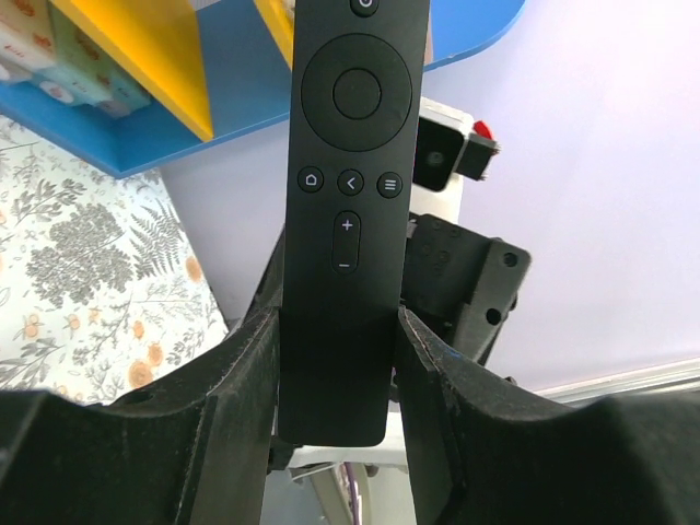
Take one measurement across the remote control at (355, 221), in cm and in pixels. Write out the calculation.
Actual size ≈ 3.6 cm
Edges: (285, 218), (405, 224)
Size in the image = √((405 − 285)² + (224 − 218)²) = 120 px
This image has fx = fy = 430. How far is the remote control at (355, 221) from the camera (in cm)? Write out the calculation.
Depth = focal length × actual size / size in the image = 430 × 3.6 / 120 = 12.9 cm
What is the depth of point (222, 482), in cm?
7.9
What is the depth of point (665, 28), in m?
0.56
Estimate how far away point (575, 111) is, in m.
0.61
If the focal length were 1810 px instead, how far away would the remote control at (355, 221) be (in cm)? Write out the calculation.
Depth = focal length × actual size / size in the image = 1810 × 3.6 / 120 = 54.3 cm
